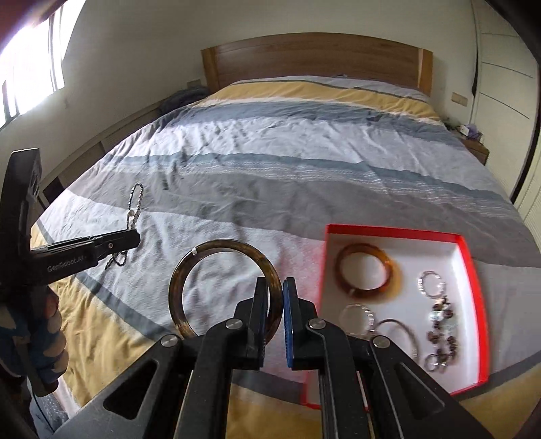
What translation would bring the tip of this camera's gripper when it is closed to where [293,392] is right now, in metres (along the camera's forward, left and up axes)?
(0.027, -0.016, -0.122)

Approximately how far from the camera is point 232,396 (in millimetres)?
155

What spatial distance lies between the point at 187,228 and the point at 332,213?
9.27 inches

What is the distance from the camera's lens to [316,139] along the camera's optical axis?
552 mm

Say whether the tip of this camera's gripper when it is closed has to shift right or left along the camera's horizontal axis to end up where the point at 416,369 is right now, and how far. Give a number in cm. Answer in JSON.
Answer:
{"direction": "right", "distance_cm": 4.8}

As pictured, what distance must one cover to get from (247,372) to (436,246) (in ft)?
0.943

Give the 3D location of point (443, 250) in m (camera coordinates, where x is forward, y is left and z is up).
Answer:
(0.227, -0.242, -0.028)

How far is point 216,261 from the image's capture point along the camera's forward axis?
0.275 meters

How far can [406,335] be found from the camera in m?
0.176

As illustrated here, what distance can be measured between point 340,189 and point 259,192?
0.151 metres

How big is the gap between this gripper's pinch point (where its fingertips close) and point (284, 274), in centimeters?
12.5

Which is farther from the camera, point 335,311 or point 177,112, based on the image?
point 177,112

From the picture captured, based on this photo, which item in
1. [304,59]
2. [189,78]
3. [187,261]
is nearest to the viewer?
[187,261]

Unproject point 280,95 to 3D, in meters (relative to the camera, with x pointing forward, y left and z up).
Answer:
(1.017, -0.027, 0.772)

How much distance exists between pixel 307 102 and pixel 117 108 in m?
1.466

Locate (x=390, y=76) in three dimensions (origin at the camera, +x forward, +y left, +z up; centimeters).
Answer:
(103.5, -84.3, 112.6)

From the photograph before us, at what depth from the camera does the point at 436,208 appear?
0.311m

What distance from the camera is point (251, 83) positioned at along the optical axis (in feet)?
3.689

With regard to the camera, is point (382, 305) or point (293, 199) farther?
point (293, 199)

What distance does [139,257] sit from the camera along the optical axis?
0.285 meters

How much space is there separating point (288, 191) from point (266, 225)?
95mm

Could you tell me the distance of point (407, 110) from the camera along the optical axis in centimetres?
84.9

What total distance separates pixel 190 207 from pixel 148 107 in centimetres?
176.4

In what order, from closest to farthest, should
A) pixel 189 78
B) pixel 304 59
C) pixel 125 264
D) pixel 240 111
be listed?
1. pixel 125 264
2. pixel 240 111
3. pixel 304 59
4. pixel 189 78

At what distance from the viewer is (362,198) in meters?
0.345

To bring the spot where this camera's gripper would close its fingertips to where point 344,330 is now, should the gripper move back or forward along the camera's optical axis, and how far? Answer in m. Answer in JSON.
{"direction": "forward", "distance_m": 0.066}
